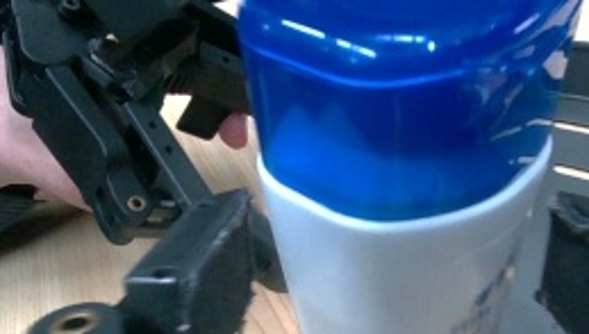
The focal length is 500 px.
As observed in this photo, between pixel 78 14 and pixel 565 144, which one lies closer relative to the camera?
pixel 78 14

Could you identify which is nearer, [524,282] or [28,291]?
[524,282]

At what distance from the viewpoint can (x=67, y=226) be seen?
0.274 metres

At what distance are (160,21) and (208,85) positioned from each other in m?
0.045

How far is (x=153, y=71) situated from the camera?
176 mm

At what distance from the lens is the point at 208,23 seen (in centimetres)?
20.6

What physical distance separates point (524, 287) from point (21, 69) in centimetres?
20.5

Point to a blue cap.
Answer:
(415, 160)

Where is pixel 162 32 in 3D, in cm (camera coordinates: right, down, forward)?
(-4.6, -4.7, 18.5)

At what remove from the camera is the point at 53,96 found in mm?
157

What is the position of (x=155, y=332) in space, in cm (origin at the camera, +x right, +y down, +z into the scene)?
(-1.9, 2.3, 6.9)

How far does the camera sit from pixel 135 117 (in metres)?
0.168

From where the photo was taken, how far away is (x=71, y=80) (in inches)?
6.24

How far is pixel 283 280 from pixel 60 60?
99 millimetres

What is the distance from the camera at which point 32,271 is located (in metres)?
0.253

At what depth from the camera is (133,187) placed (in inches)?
6.06

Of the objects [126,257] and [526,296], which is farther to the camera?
[126,257]

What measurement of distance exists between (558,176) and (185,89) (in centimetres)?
19.1
